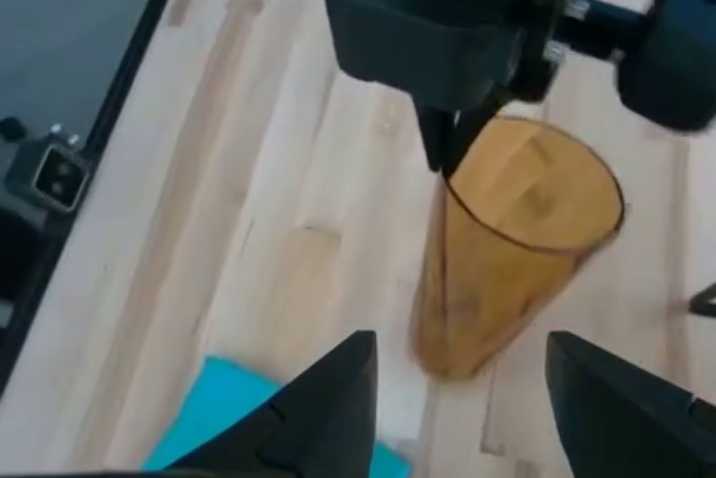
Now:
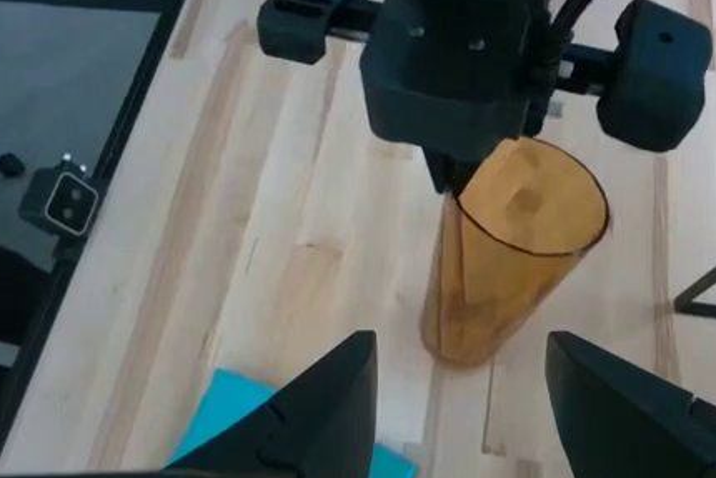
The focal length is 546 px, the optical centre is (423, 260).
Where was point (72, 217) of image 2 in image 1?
[61, 191]
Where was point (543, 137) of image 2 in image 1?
[555, 121]
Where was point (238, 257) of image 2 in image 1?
[234, 238]
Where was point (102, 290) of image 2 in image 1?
[91, 269]
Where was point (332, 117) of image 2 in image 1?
[335, 93]
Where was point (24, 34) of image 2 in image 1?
out of view
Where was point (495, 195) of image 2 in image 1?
[506, 186]
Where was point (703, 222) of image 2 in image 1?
out of view
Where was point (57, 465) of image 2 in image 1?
[42, 449]
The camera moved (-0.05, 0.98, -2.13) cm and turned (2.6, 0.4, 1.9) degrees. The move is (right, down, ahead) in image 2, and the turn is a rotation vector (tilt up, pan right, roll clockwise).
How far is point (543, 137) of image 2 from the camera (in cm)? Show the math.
In image 1: (555, 121)
Lens distortion: small
Without the rotation = (555, 121) rotated by (-2.6, -0.4, -1.9) degrees = (545, 143)
Parallax in y = 143 - 137 = 6 px, too small to triangulate
Depth by eye ≈ 48.6 cm
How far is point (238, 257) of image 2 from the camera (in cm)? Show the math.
In image 1: (234, 238)
Lens distortion: small
Without the rotation = (234, 238) rotated by (-2.6, -0.4, -1.9) degrees = (230, 269)
Parallax in y = 269 - 257 = 12 px
Pixels from centre = 269 - 260 = 9 px
Depth = (focal length * move down - pixels from centre * move ahead) / parallax = (546 * 0.98 - 9 * (-2.13)) / 12 = (535.08 - (-19.17)) / 12 = 554.25 / 12 = 46.2 cm
